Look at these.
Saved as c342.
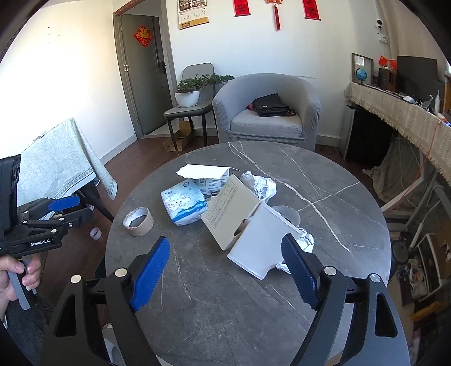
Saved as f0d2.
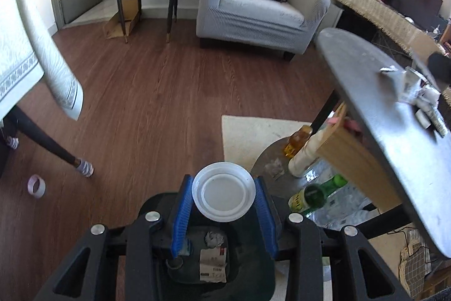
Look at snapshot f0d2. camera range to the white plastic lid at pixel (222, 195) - 117 millimetres
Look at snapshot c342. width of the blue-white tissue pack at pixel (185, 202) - 58 millimetres
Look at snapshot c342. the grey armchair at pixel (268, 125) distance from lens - 1022 millimetres
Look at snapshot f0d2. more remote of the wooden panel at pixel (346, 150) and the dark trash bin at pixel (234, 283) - The dark trash bin
